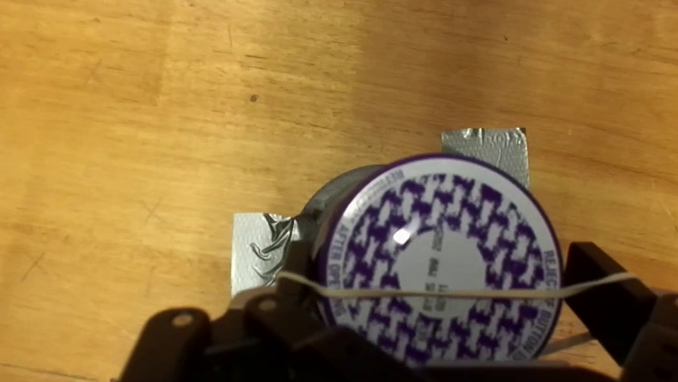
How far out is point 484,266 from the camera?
0.121m

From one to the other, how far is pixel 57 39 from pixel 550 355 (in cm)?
31.8

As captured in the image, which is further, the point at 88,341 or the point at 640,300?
the point at 88,341

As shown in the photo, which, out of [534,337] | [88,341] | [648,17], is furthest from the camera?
[648,17]

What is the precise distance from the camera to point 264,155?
0.851 feet

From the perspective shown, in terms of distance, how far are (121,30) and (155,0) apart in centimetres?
2.5

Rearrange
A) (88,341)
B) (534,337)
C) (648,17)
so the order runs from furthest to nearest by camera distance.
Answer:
(648,17) → (88,341) → (534,337)

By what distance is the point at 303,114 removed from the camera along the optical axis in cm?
26.2

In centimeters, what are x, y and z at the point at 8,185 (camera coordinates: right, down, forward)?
(-17.6, -0.3, 25.7)

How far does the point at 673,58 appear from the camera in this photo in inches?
10.47

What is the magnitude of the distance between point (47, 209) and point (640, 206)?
321mm

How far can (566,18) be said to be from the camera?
0.268m

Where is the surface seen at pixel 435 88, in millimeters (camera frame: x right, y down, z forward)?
(54, -57, 264)

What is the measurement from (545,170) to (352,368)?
0.211 meters

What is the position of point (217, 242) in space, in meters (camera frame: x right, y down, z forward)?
(-0.064, 0.027, 0.254)

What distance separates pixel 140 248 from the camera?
0.253 m

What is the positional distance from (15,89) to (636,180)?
345 millimetres

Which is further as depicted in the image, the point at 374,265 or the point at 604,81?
the point at 604,81

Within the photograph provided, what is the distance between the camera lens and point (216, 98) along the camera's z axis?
10.36 inches

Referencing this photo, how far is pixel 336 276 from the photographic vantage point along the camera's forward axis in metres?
0.120

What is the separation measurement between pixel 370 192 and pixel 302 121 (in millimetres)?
148

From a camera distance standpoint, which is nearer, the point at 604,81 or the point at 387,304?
the point at 387,304

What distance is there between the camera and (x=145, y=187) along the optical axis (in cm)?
25.7
